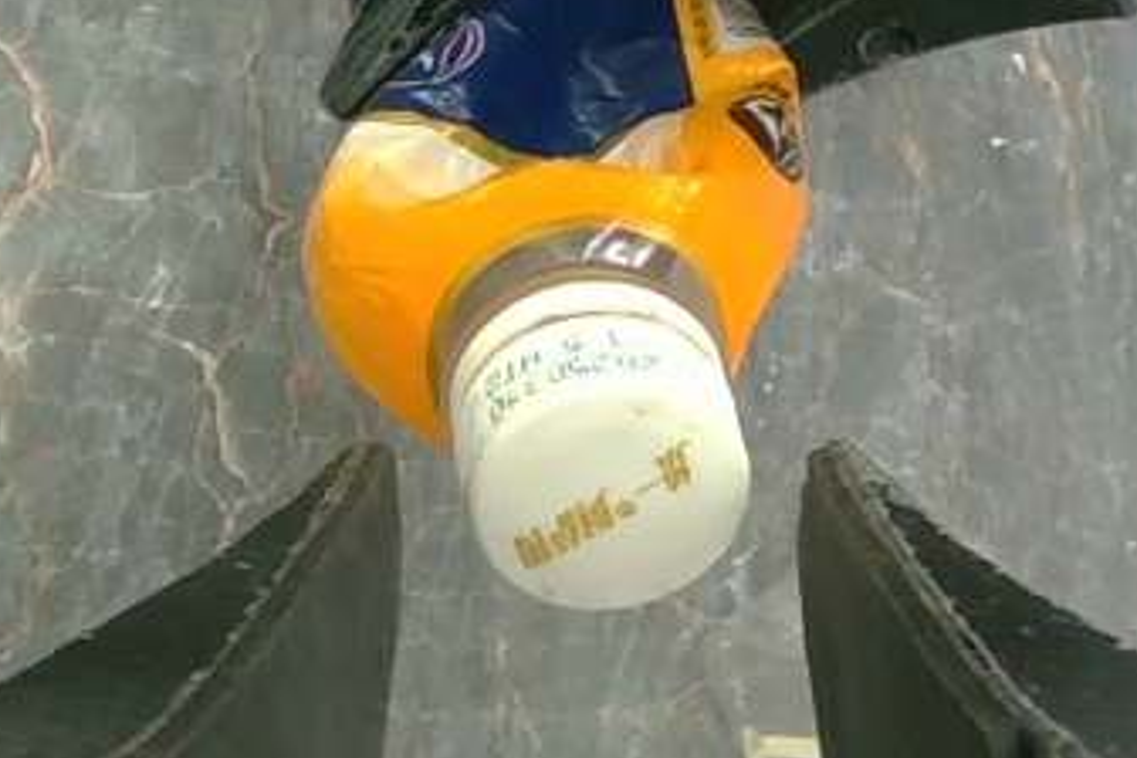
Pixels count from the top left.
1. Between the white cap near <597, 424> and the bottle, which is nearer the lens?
The white cap.
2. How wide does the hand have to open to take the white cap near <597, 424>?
Approximately 1.1 in.
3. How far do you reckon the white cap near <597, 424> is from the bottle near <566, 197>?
Approximately 1.4 in.
